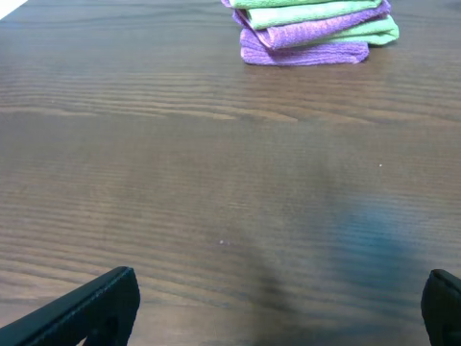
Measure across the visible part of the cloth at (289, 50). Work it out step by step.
Actual span ≈ 14.2 cm
Opposite edges: (241, 45), (363, 59)
Span in pixels = sqrt((363 - 241)^2 + (59 - 45)^2) = 123 px
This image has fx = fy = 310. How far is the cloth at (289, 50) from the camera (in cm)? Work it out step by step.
Depth = focal length * actual span / span in pixels = 310 * 14.2 / 123 = 35.8 cm
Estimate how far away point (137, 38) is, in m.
0.445
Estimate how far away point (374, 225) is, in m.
0.232
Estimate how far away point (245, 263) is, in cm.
22.1
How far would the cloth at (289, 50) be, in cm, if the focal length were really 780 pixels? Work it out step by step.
Depth = focal length * actual span / span in pixels = 780 * 14.2 / 123 = 90.0 cm
